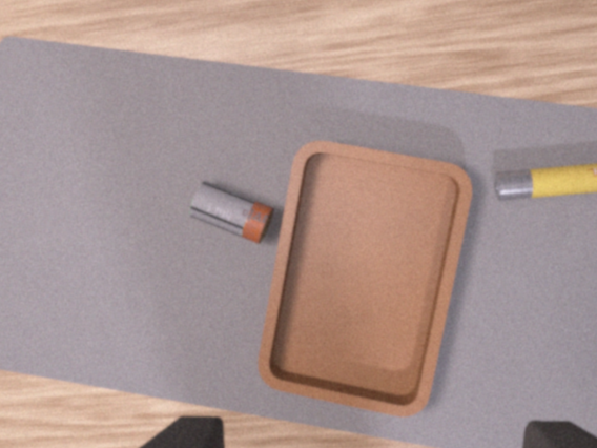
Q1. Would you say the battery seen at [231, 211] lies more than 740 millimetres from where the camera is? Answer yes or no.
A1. no

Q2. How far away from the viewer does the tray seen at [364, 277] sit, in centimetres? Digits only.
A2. 42.2

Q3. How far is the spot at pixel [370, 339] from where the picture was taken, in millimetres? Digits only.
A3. 425

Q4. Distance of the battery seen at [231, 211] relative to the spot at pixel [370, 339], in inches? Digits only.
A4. 5.0

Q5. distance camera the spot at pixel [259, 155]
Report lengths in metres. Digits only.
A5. 0.428

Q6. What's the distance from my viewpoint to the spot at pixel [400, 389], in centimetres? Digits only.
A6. 42.5

